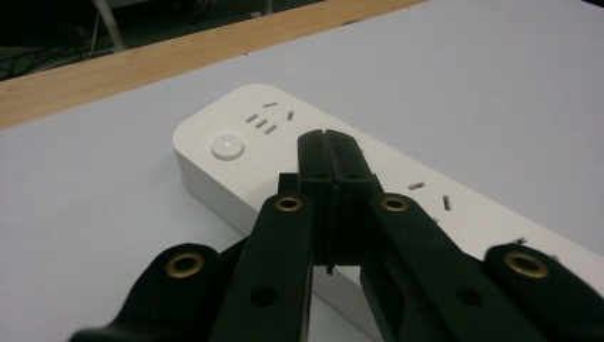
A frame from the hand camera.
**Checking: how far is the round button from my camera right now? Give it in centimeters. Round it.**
14 cm

